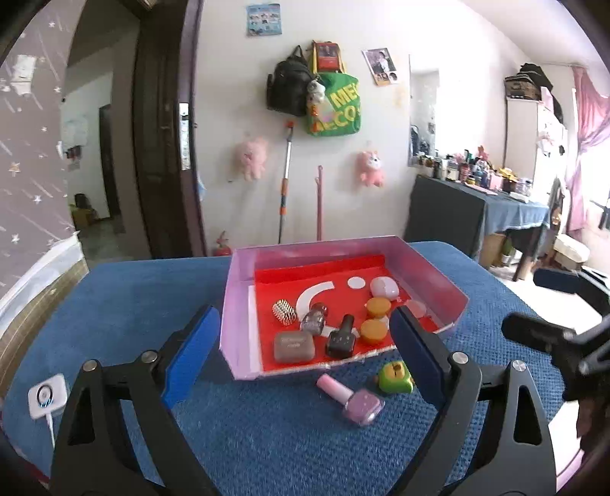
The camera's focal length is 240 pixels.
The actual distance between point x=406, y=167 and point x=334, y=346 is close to 62.8 in.
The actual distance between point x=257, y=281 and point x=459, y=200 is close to 50.2 in.
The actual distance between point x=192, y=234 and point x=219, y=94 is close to 35.5 in.
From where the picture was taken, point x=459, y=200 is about 44.9 in away.
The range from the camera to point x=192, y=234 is 31.8 in.
